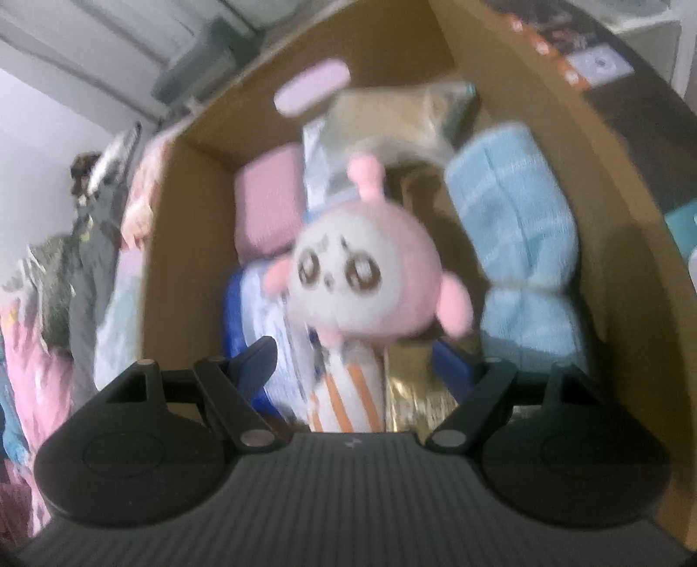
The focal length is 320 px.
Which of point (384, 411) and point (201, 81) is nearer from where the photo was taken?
point (384, 411)

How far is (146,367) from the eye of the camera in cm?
7.8

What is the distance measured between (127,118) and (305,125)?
2.895 meters

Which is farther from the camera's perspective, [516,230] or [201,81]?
[201,81]

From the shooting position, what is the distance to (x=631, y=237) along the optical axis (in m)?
0.076

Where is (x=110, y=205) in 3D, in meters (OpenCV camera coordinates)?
(-0.516, -0.137, 0.527)

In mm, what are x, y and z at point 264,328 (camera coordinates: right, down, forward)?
(-67, 41, 225)

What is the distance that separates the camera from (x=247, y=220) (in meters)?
0.294

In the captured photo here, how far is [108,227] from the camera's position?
0.519 m

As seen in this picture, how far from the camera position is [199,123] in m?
0.266

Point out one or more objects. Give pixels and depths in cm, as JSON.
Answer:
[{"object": "pink cloth", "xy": [266, 210], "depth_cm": 28.3}, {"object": "folded blue towel", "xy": [519, 244], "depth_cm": 14.0}, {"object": "orange-striped cloth", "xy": [344, 393], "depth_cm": 17.3}]

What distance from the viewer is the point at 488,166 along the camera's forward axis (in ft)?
0.467

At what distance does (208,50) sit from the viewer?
1262 mm

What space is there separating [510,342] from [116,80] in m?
2.921

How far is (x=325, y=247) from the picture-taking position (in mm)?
171

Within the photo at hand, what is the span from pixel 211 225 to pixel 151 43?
7.768 feet

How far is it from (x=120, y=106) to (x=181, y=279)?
2958 mm

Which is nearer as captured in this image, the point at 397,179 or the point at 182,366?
the point at 182,366
